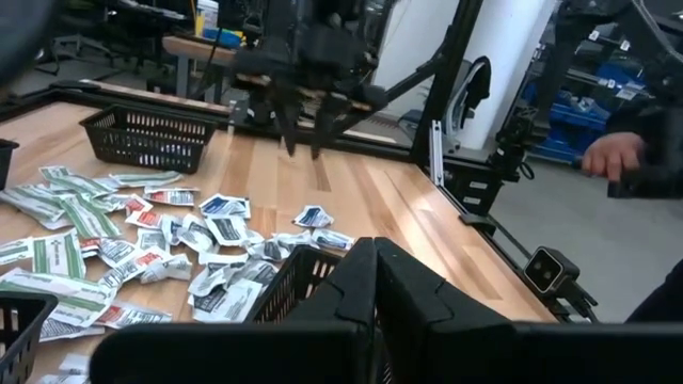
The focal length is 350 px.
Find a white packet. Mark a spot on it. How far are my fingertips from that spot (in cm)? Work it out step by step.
Where the fingertips would meet: pixel (375, 255), depth ≈ 11.0 cm
White packet: pixel (314, 218), depth ≈ 45.3 cm
Ahead = object depth − fingertip depth = 45.3 − 11.0 = 34.3 cm
Right of the fingertips ≈ -4.9 cm
Down from the fingertips ≈ 1.1 cm
Distance = √(ahead² + right² + down²) = √(34.3² + (-4.9)² + 1.1²) = 34.7 cm
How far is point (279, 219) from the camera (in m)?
0.440
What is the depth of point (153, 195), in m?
0.407
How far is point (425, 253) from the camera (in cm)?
45.3
